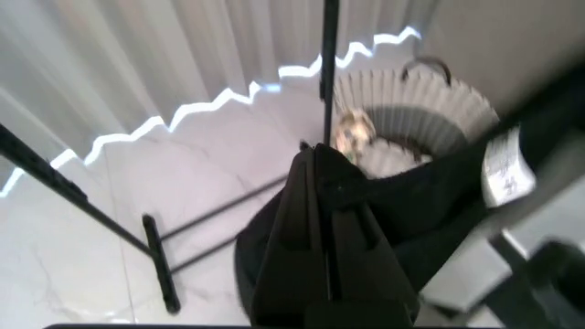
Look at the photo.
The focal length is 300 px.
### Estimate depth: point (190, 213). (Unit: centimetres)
about 120.0 centimetres

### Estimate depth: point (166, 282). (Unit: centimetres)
about 101.4 centimetres

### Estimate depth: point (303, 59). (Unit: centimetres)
about 149.7 centimetres

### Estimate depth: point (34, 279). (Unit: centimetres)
about 106.6 centimetres

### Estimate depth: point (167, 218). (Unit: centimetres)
about 119.0 centimetres

